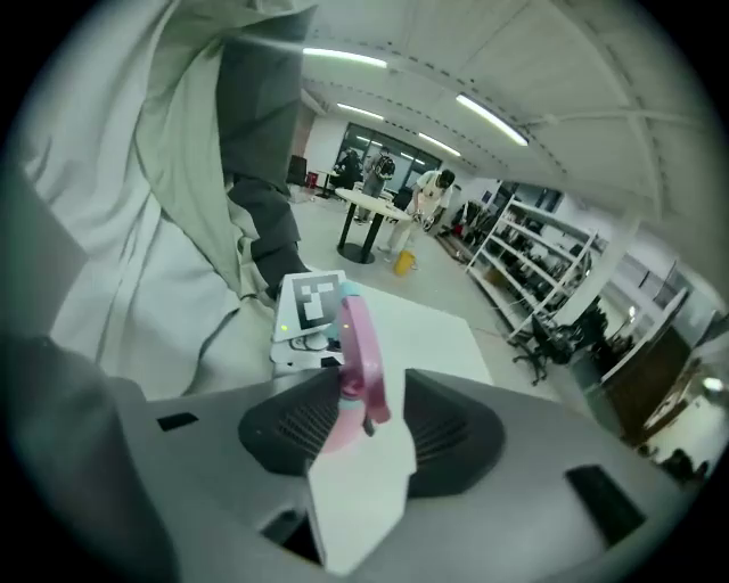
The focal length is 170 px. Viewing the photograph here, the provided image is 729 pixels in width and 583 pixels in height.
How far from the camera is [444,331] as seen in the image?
1.473 ft

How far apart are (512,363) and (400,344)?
7.153ft

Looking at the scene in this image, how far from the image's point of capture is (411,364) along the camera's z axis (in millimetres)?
336

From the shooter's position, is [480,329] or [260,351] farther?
[480,329]

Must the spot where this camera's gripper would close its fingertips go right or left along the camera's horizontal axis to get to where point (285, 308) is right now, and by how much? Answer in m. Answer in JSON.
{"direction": "left", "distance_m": 0.070}

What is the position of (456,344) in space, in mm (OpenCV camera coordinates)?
(241, 153, 426)

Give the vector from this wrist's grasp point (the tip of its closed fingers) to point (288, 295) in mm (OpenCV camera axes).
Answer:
(-67, -46, 48)

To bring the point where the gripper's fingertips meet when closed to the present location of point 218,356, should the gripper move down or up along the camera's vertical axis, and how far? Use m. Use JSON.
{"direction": "down", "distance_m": 0.054}

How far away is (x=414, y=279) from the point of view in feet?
7.694

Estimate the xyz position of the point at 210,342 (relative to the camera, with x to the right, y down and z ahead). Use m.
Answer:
(-0.255, 0.088, 0.216)

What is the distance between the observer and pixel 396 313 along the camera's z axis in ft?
1.453

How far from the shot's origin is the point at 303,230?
2442 mm

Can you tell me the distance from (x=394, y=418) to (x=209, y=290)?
1.101 feet

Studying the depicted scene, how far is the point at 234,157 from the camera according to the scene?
15.1 cm

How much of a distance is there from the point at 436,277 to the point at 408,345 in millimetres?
2543

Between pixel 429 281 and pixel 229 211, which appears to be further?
pixel 429 281

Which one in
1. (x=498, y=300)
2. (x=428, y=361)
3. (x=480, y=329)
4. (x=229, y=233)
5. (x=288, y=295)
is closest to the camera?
(x=288, y=295)

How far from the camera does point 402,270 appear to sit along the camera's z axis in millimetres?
2264

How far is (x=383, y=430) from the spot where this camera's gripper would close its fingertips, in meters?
0.207

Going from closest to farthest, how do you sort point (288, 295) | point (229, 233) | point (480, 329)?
point (288, 295), point (229, 233), point (480, 329)

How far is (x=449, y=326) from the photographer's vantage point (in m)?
0.474

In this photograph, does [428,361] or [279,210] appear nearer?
[279,210]

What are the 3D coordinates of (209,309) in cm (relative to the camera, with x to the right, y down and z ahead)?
(-21.4, 2.9, 18.4)

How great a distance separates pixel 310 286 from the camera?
6.43 inches

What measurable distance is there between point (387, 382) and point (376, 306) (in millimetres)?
190

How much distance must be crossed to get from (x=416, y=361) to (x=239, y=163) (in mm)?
452

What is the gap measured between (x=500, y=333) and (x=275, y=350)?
2.739 m
